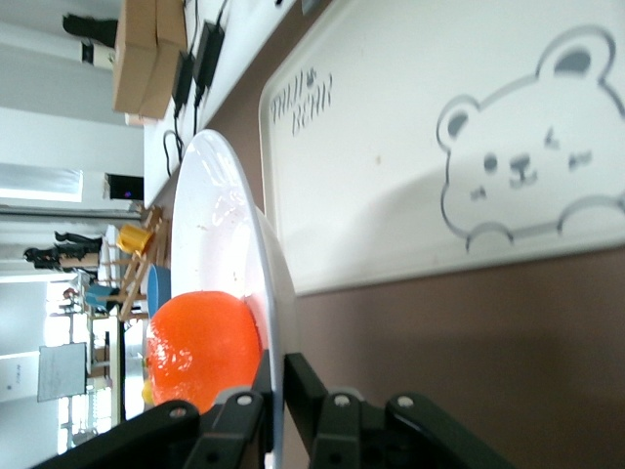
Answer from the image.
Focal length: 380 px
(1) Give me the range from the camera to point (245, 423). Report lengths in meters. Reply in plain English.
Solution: Point (245, 423) is at a depth of 0.106 m.
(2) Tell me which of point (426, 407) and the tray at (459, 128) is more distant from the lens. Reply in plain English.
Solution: Between point (426, 407) and the tray at (459, 128), the more distant from the lens is the tray at (459, 128).
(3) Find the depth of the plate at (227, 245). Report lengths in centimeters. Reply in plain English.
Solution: The plate at (227, 245) is at a depth of 25.1 cm.
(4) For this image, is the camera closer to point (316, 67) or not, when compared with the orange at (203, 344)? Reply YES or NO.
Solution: NO.
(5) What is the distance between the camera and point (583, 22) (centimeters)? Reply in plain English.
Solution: The estimated depth of point (583, 22) from the camera is 19.0 cm.
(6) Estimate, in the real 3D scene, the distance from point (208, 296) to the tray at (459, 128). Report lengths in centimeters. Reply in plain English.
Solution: Between point (208, 296) and the tray at (459, 128), the distance is 19.2 cm.
